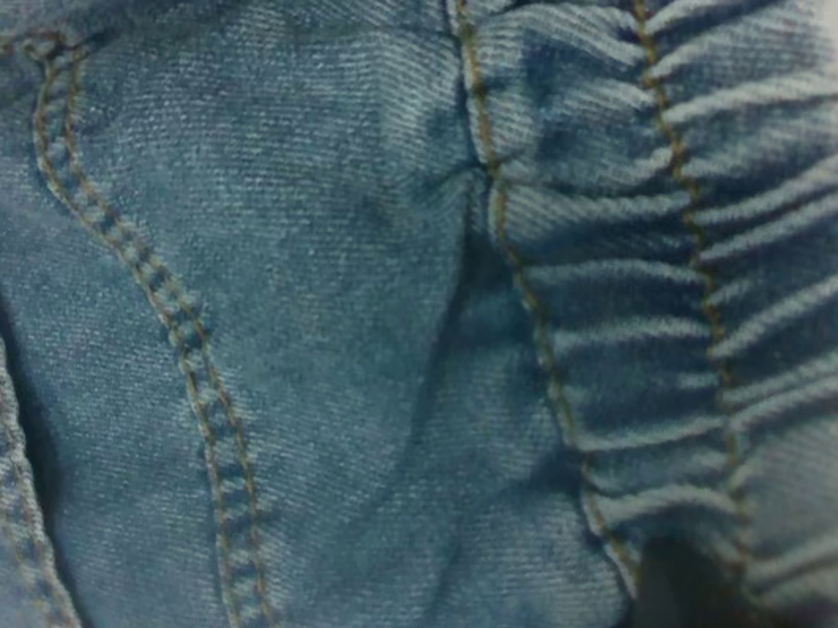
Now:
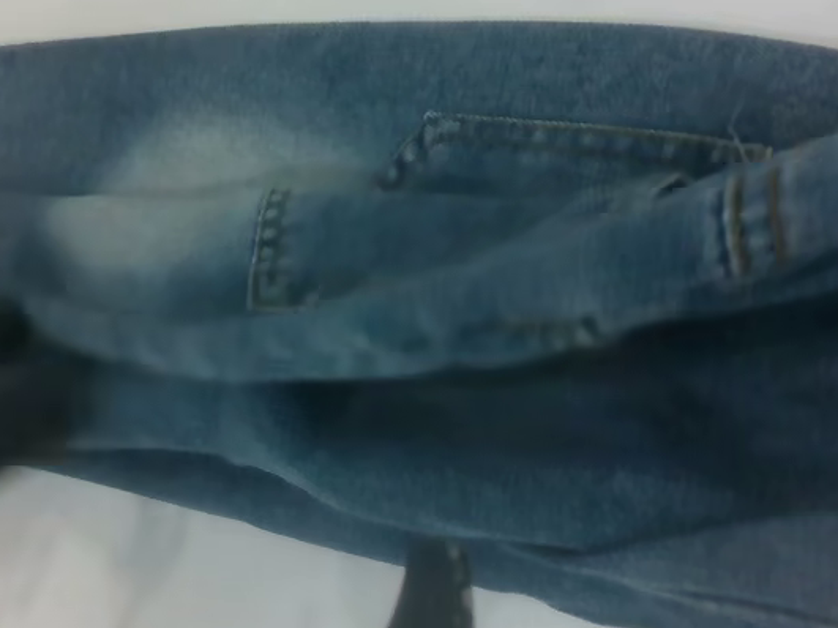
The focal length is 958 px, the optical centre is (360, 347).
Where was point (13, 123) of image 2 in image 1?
out of view
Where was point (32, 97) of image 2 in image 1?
out of view
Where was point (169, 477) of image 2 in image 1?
out of view
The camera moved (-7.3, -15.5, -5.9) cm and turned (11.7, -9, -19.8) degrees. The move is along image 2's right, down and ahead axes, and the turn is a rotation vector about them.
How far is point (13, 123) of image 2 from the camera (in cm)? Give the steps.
Match in image 1: out of view, so can't triangulate
Estimated depth ≈ 38.8 cm
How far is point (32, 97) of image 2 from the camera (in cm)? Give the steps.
Match in image 1: out of view, so can't triangulate
Estimated depth ≈ 38.7 cm
